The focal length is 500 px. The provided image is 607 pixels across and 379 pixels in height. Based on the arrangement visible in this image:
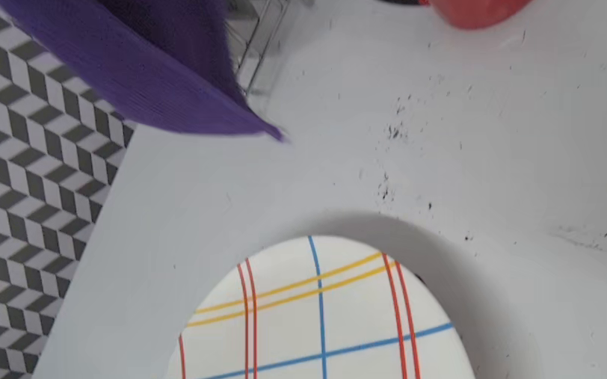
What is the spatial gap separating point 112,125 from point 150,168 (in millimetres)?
105

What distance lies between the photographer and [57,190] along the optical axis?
0.581m

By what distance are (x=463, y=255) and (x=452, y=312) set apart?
1.35 inches

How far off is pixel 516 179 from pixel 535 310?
76 millimetres

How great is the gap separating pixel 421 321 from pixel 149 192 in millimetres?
343

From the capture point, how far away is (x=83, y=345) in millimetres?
511

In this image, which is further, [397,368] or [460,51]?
[460,51]

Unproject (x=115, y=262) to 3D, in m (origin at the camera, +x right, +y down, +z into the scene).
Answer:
(-0.204, 0.077, 0.529)

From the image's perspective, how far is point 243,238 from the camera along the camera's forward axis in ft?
1.395

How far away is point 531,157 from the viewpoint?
316mm

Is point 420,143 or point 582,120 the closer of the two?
point 582,120

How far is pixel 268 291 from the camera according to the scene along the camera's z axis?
1.233 ft

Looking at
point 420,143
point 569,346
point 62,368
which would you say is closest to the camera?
point 569,346

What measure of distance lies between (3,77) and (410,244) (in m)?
0.457

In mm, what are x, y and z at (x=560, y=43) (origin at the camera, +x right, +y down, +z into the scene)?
(157, -80, 336)

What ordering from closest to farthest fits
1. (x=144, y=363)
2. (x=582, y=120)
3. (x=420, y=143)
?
(x=582, y=120)
(x=420, y=143)
(x=144, y=363)

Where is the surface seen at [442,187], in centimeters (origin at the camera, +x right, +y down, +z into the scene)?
(9.1, 0.2, 34.1)

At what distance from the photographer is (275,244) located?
0.378 meters

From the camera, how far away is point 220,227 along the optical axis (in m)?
0.445

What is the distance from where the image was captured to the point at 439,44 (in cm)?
38.7

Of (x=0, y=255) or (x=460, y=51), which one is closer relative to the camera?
(x=460, y=51)

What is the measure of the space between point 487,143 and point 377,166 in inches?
2.98

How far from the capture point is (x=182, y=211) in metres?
0.488
